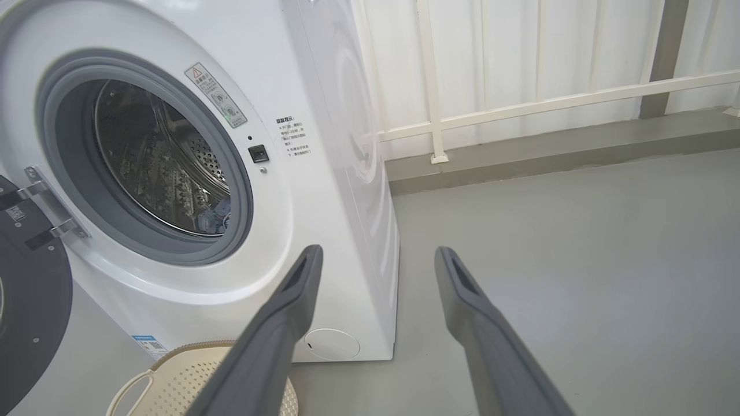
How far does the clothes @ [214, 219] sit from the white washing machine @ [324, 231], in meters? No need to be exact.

0.39 m

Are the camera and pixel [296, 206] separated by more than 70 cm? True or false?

false

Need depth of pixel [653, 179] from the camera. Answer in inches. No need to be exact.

33 in

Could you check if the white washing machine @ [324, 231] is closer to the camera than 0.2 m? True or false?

false

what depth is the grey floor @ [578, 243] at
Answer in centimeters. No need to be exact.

69 cm

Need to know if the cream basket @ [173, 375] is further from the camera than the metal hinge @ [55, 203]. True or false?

true

